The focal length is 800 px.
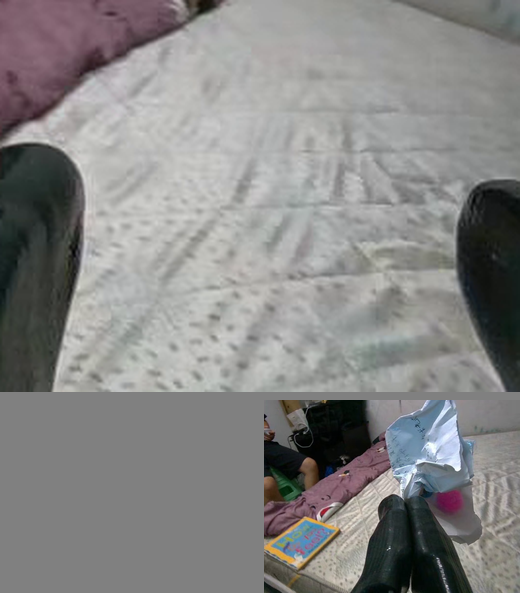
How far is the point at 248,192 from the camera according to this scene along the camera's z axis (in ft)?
2.233

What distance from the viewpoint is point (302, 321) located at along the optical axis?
0.547 metres

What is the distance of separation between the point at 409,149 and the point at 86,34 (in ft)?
1.208

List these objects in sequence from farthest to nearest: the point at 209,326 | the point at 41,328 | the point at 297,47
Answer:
the point at 297,47
the point at 209,326
the point at 41,328

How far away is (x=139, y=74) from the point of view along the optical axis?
83.5 centimetres

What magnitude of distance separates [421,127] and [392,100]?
2.76 inches

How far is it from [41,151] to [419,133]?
85.1 cm

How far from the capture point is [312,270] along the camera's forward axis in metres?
0.603

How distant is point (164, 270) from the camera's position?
55.1 cm

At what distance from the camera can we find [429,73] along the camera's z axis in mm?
1141

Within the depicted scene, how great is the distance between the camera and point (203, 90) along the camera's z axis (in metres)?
0.847

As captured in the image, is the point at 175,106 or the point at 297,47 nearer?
the point at 175,106

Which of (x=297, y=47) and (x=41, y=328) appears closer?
(x=41, y=328)

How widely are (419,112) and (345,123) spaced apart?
0.145 m

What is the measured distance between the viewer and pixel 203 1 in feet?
3.554

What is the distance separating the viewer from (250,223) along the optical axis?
0.637m

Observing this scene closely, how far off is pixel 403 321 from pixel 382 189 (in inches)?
8.06

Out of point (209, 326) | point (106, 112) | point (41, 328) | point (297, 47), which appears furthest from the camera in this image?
point (297, 47)

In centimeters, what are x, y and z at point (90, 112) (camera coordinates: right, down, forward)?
(-15.8, -7.8, 72.7)

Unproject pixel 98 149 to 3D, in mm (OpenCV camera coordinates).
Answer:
(-139, -40, 673)

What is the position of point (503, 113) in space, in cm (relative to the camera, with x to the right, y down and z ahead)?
(32.5, -11.0, 106.8)

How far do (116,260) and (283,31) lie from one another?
643mm
